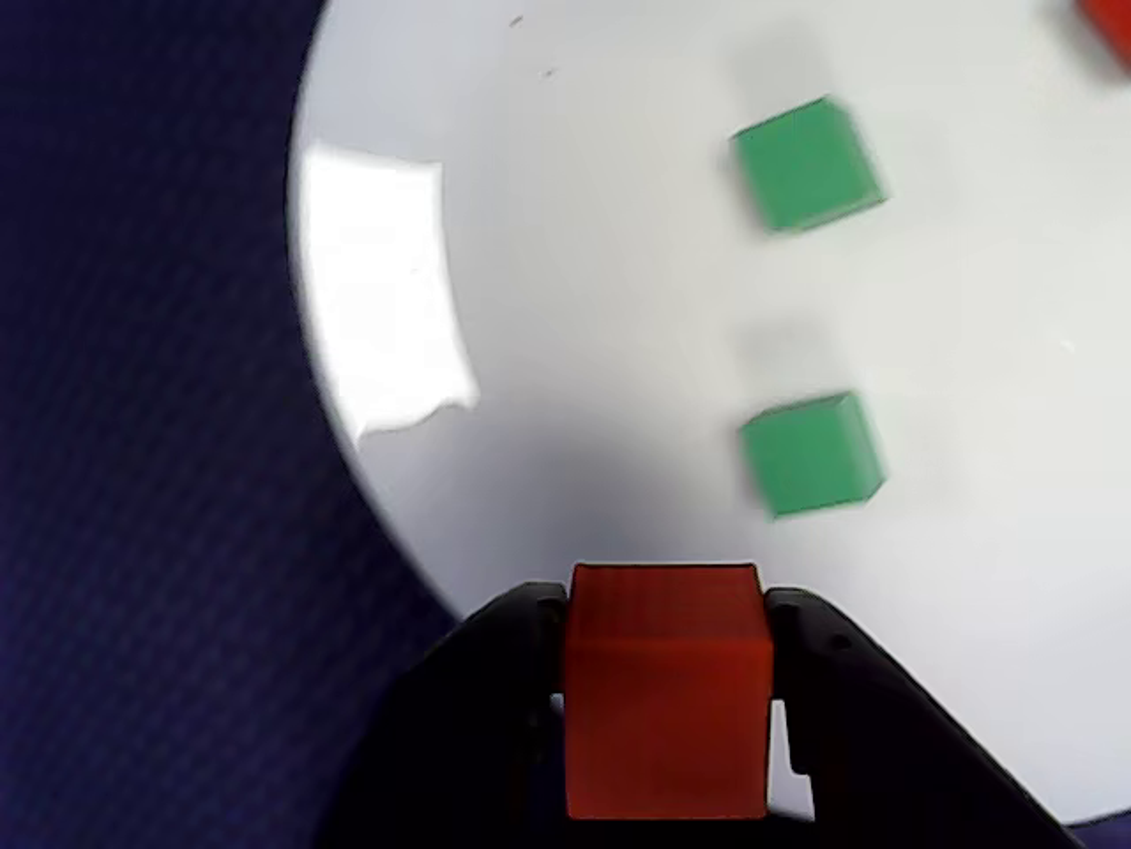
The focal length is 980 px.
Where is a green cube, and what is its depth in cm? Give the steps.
Pixel: (810, 455)
Edges: (753, 471), (870, 442)
Size in the image = √((870 - 753)² + (471 - 442)²) = 121 px
Real size ≈ 2.6 cm
Depth = focal length · real size / size in the image = 980 · 2.6 / 121 = 21.1 cm
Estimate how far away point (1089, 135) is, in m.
0.18
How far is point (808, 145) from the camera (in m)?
0.19
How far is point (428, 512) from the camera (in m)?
0.24
